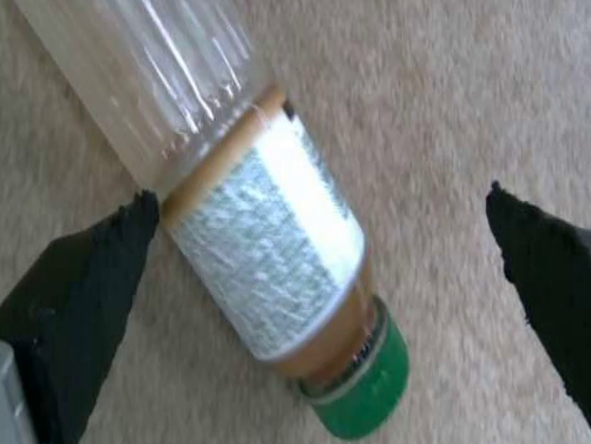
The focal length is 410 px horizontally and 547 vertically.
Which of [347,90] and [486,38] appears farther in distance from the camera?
[486,38]

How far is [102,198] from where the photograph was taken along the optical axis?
13.7cm

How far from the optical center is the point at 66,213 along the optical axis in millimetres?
131

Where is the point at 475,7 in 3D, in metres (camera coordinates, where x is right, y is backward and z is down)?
(0.102, -0.228, -0.092)

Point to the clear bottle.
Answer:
[224, 182]

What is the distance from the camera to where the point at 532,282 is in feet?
0.347

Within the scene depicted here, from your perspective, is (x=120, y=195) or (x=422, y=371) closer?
(x=120, y=195)

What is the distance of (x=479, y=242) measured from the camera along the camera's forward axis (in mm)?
217

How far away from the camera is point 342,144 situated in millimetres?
178

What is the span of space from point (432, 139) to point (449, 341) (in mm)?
76

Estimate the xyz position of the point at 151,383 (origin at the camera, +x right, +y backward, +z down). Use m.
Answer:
(-0.049, -0.139, 0.041)

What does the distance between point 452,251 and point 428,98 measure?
60 mm

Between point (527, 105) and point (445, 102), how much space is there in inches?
2.86

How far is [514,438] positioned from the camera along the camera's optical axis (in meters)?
0.222

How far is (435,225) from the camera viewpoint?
20.2cm

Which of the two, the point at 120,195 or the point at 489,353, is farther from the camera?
the point at 489,353

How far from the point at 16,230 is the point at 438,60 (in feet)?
0.637

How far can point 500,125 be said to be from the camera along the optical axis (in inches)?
9.14
